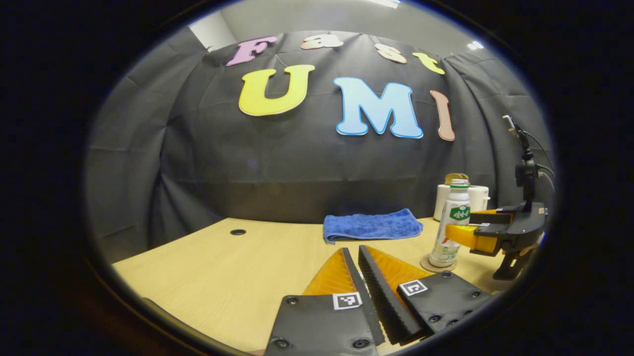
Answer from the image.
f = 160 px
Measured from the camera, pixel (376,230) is 51.3 cm away.
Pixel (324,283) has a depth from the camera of 7.8 cm.
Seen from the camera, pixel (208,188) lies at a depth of 65.1 cm.
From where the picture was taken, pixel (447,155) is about 66.1 cm away.
